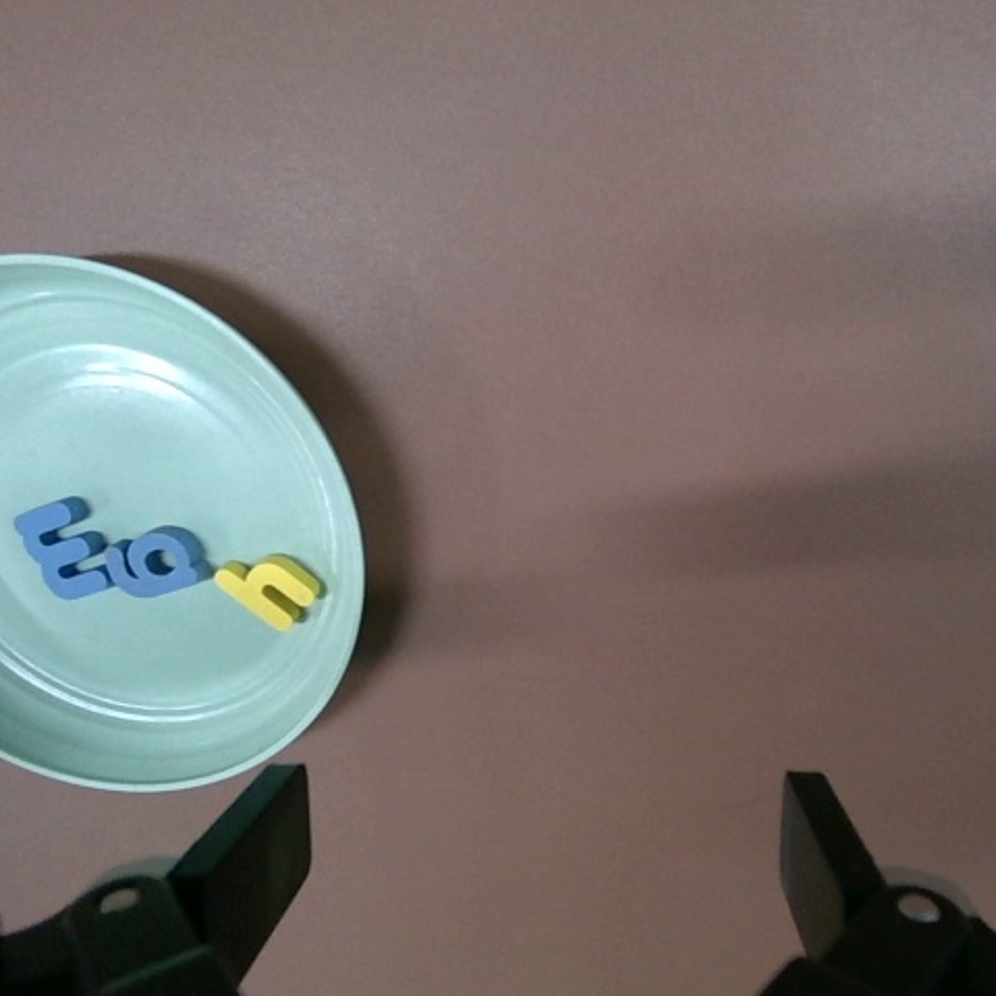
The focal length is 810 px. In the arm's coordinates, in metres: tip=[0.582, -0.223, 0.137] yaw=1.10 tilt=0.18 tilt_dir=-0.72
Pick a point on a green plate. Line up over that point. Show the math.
Green plate: at (52, 727)
Where the gripper would land: (586, 572)
Offset right in the picture ≈ -0.212 m
Offset up in the picture ≈ -0.060 m
Picture right, in the arm's axes = (cos(yaw), sin(yaw)) = (cos(1.10), sin(1.10)) = (0.454, 0.891)
Picture up, in the arm's axes = (-sin(yaw), cos(yaw)) = (-0.891, 0.454)
Move = offset right × picture right + offset up × picture up = -0.212 × (0.454, 0.891) + (-0.060) × (-0.891, 0.454) = (-0.043, -0.216) m
Goal = tip + move = (0.582, -0.223) + (-0.043, -0.216) = (0.539, -0.439) m
Distance to move = √((-0.043)² + (-0.216)²) = 0.220 m
Lined up before moving (within 0.02 m)? 0.220 ≥ 0.02, so no
